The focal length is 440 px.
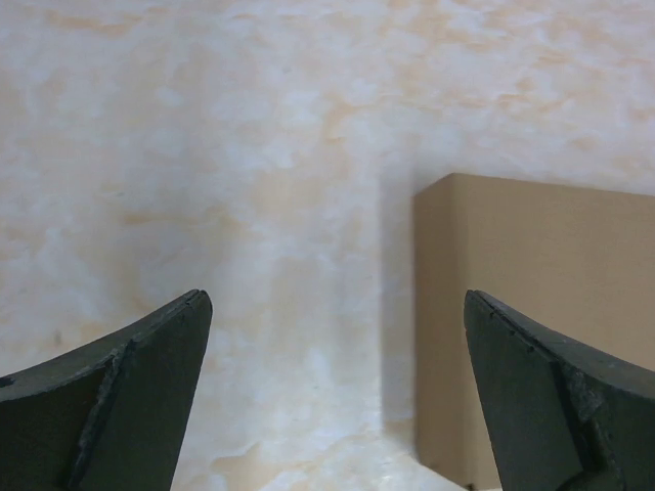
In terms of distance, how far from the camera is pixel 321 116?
12.59 inches

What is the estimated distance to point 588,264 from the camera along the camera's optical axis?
0.922 feet

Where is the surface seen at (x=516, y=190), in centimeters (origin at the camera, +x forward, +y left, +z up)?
(27.6, -11.9, 3.5)

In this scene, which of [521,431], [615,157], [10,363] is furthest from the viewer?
[615,157]

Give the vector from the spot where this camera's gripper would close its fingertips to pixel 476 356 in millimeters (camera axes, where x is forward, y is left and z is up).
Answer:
(-12, -44, -15)

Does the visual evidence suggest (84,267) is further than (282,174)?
No

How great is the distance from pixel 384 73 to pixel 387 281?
0.528 feet

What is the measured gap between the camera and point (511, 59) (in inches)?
14.69

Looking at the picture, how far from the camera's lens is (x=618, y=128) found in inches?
15.38

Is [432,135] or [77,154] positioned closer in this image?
[77,154]

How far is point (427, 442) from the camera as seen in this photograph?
29.0 cm

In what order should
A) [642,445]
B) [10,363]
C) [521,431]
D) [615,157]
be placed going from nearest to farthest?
[642,445] < [521,431] < [10,363] < [615,157]

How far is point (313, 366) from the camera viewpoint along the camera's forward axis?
11.35 inches

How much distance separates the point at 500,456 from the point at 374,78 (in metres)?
0.29

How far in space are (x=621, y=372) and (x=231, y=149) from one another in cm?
26.4

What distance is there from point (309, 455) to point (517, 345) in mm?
212

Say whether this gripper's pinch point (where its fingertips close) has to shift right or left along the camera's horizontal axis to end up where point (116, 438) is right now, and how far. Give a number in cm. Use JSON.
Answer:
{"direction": "left", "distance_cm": 4.4}

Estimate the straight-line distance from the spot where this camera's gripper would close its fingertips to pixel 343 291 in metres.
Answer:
0.15

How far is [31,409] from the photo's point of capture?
63mm

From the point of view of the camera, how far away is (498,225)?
0.27m

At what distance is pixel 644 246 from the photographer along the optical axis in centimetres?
29.5

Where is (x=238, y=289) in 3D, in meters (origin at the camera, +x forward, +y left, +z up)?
(0.285, 0.057, -0.029)

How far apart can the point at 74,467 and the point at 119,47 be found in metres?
0.29

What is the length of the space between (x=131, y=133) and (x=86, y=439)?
9.75 inches

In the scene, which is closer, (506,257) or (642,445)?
(642,445)

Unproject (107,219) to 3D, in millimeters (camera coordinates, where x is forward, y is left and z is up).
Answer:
(272, 135, 16)

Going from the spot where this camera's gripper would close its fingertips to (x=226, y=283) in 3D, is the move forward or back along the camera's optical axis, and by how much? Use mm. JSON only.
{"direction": "forward", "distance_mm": 134}
